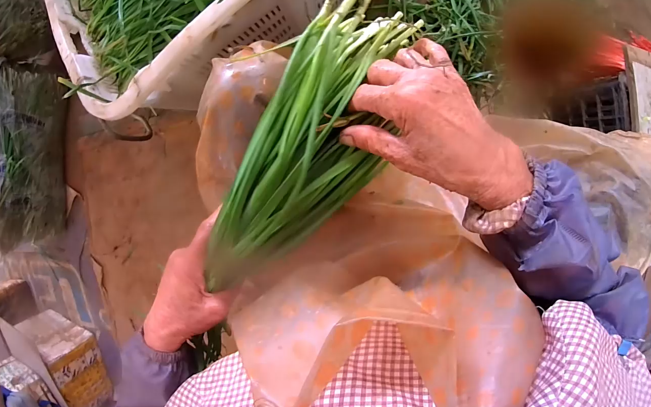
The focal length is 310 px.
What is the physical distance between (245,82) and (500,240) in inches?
10.12

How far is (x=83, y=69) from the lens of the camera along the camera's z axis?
0.35 meters

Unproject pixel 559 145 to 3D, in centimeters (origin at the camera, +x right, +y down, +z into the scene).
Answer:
(32.8, -7.1, 33.9)

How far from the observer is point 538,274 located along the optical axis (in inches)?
8.25

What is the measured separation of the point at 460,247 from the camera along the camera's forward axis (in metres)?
0.26

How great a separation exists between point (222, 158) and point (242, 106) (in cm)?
5.6

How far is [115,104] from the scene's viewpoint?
1.106 ft

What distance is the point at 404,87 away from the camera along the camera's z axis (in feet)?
0.64

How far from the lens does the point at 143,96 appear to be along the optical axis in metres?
0.34

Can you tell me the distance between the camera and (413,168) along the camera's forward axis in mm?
217

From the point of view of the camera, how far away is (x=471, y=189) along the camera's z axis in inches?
7.96

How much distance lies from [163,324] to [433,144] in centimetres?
27.9

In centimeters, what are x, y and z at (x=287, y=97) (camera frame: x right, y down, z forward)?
(-2.9, -8.2, 23.0)

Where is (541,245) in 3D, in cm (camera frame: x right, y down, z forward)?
(16.1, 3.5, 18.9)

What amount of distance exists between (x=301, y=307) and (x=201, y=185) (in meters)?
0.18

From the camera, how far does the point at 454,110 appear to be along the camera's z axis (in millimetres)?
192
